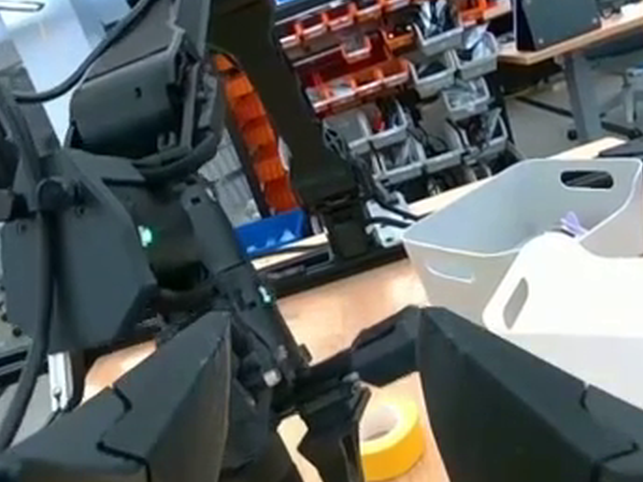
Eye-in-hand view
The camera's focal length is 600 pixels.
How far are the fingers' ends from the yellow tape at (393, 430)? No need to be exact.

The separation between the fingertips and the yellow tape at (393, 430) measures 33 cm.

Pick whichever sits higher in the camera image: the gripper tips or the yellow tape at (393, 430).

The gripper tips are higher in the camera image.

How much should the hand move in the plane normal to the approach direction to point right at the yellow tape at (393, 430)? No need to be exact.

The sideways and vertical offset from the gripper's axis to the yellow tape at (393, 430) is 8 cm to the right and 22 cm down.

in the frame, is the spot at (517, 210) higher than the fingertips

Yes.

